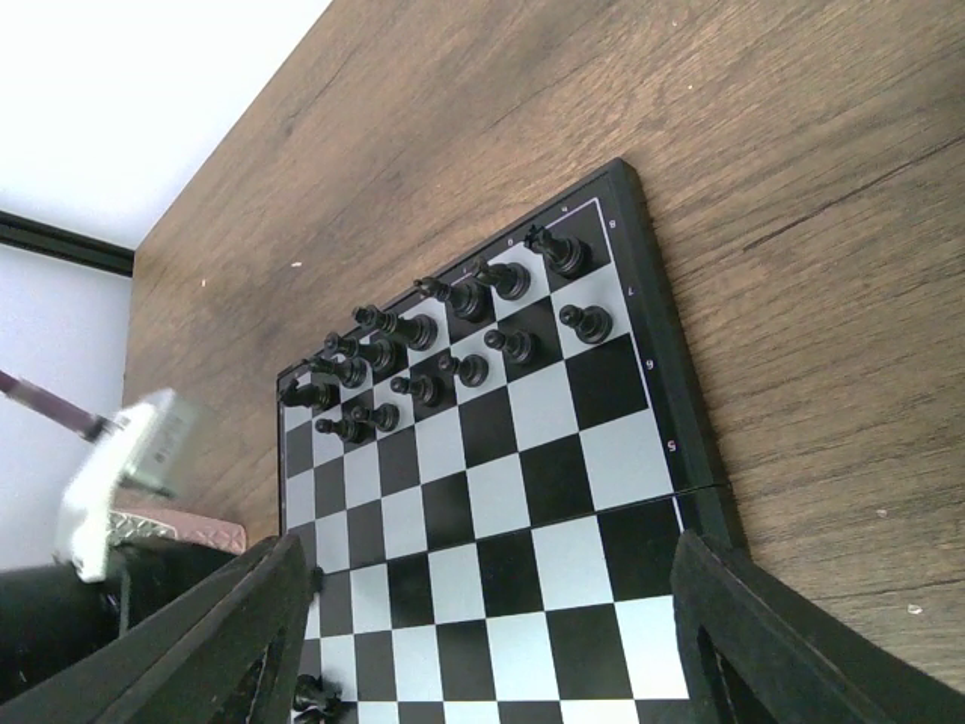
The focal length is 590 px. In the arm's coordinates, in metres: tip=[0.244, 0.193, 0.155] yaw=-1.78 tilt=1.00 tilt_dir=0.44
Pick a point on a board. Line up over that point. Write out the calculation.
Board: at (493, 536)
Where the gripper would land: (784, 556)
Gap right in the image ≈ -0.113 m
Gap up in the image ≈ 0.007 m
Image right, in the arm's axes = (cos(yaw), sin(yaw)) = (cos(-1.78), sin(-1.78)) = (-0.208, -0.978)
Image up, in the arm's axes = (-sin(yaw), cos(yaw)) = (0.978, -0.208)
Move = gap right * image right + gap up * image up = -0.113 * (-0.208, -0.978) + 0.007 * (0.978, -0.208) = (0.030, 0.109) m
Target = tip + move = (0.244, 0.193) + (0.030, 0.109) = (0.274, 0.302) m
Distance to move = sqrt(0.030^2 + 0.109^2) = 0.113 m
Lined up already (within 0.02 m)? 0.113 >= 0.02, so no
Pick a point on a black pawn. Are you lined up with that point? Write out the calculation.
Black pawn: at (591, 323)
Where the gripper would land: (784, 556)
Gap right in the image ≈ -0.052 m
Gap up in the image ≈ 0.087 m
Image right, in the arm's axes = (cos(yaw), sin(yaw)) = (cos(-1.78), sin(-1.78)) = (-0.208, -0.978)
Image up, in the arm's axes = (-sin(yaw), cos(yaw)) = (0.978, -0.208)
Move = gap right * image right + gap up * image up = -0.052 * (-0.208, -0.978) + 0.087 * (0.978, -0.208) = (0.096, 0.033) m
Target = tip + move = (0.244, 0.193) + (0.096, 0.033) = (0.340, 0.226) m
Distance to move = sqrt(0.096^2 + 0.033^2) = 0.102 m
Lined up (within 0.02 m)? 0.102 >= 0.02, so no
